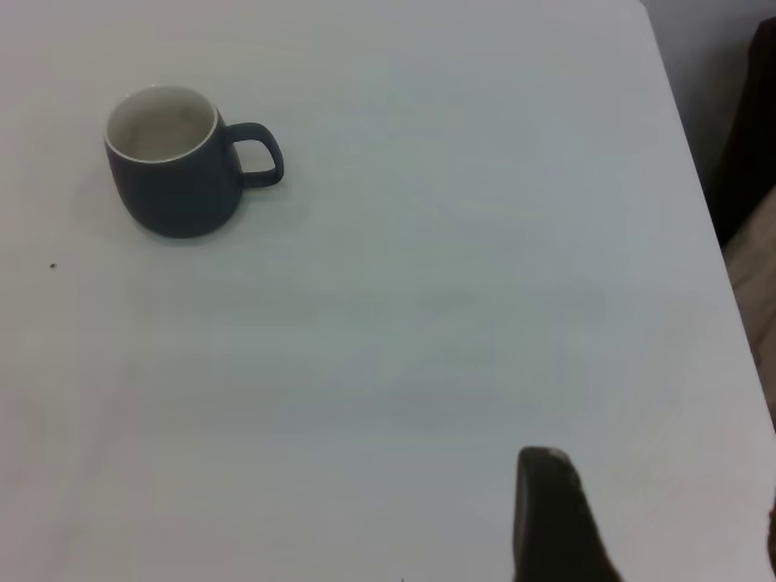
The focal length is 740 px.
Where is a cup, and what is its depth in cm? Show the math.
Position in the image: (178, 176)
Edges: (138, 93), (231, 214)
Span in pixels = √((231 - 138)² + (214 - 93)²) = 153 px
Real span ≈ 11.0 cm
Depth = focal length × real span / span in pixels = 740 × 11.0 / 153 = 53.2 cm
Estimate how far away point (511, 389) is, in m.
0.509
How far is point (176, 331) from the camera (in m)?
0.534
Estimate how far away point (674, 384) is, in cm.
51.1
